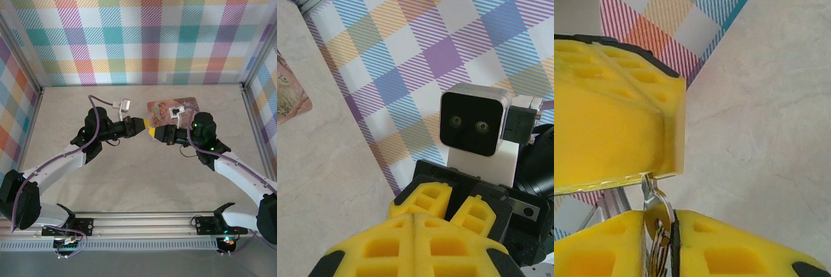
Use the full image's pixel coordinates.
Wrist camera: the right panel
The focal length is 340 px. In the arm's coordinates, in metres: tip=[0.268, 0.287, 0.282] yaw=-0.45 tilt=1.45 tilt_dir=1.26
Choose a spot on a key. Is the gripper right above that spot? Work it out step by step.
Key: pixel (656, 232)
Spot straight below the gripper: (658, 227)
Error right in the image ~ 0.004 m
Error up in the image ~ -0.005 m
Image right, in the arm's axes = (cos(yaw), sin(yaw)) = (cos(-0.45), sin(-0.45)) = (0.900, -0.435)
Image up, in the arm's axes = (-sin(yaw), cos(yaw)) = (0.435, 0.900)
Move = error right * image right + error up * image up = 0.004 * (0.900, -0.435) + (-0.005) * (0.435, 0.900) = (0.001, -0.006) m
Goal = tip + move = (0.268, 0.287) + (0.001, -0.006) = (0.269, 0.281) m
Length of the move = sqrt(0.001**2 + (-0.006)**2) = 0.006 m
Lined up (within 0.02 m)? 0.006 < 0.02, so yes
